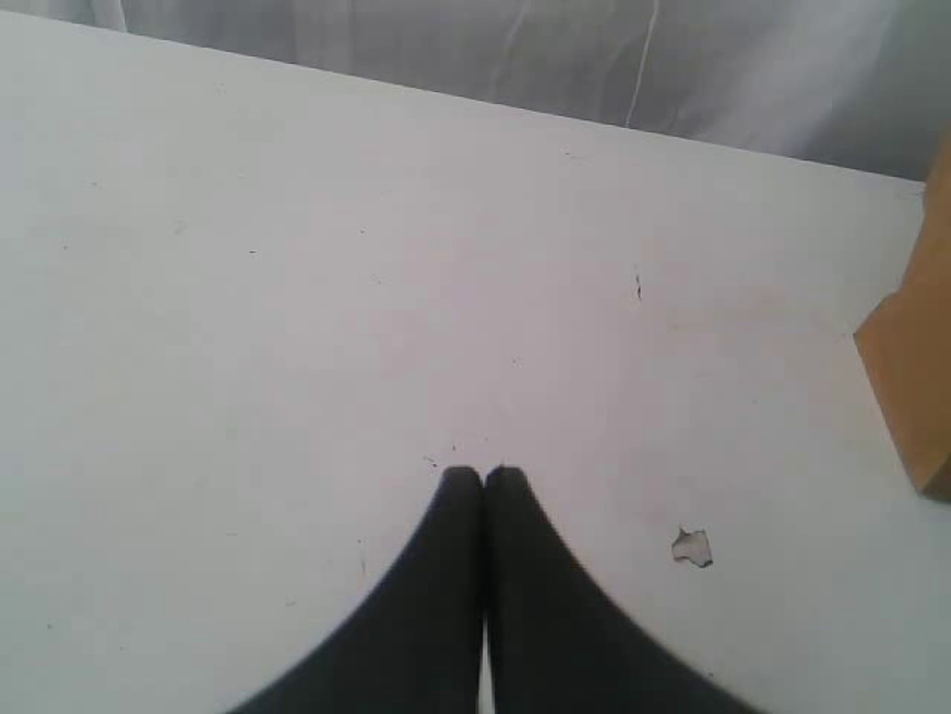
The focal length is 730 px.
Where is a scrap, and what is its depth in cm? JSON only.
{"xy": [691, 549], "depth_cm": 36.9}
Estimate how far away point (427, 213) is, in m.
0.57
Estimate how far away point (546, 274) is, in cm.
53.1
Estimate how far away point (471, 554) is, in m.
0.09
